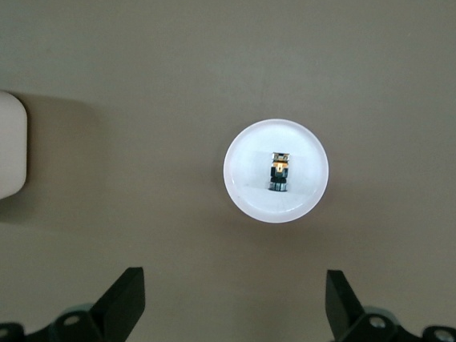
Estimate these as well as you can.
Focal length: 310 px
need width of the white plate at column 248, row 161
0.184 m
